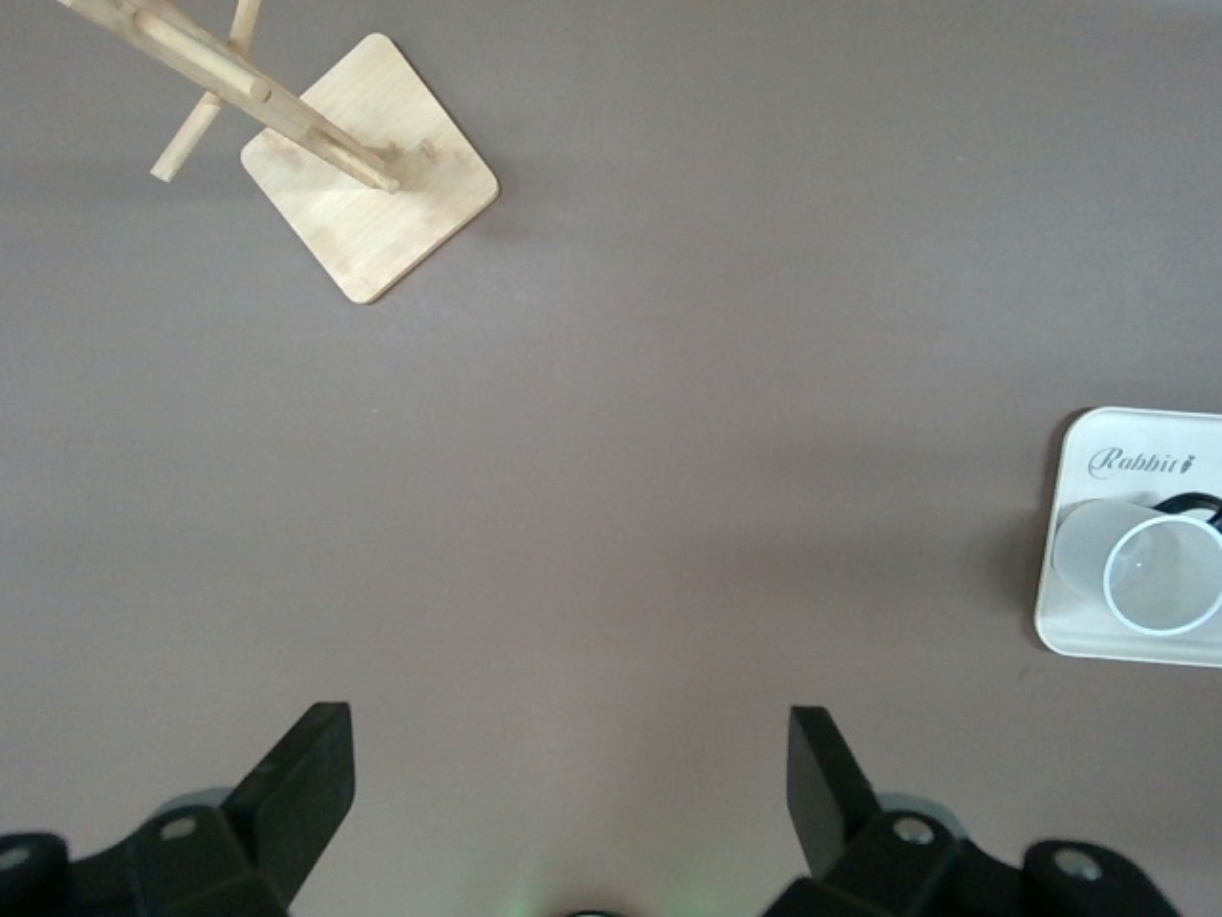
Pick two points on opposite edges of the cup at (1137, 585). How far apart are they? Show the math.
Actual size ≈ 9.9 cm
Edges: (1137, 505), (1137, 631)
Apparent size = 631 - 505 = 126 px
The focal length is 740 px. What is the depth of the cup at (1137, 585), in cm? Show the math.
Distance = focal length · actual size / apparent size = 740 · 9.9 / 126 = 58.1 cm
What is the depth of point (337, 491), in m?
0.664
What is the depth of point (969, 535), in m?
0.650
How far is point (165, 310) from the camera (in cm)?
64.5
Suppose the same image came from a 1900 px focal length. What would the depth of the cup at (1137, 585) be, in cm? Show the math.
Distance = focal length · actual size / apparent size = 1900 · 9.9 / 126 = 149.3 cm
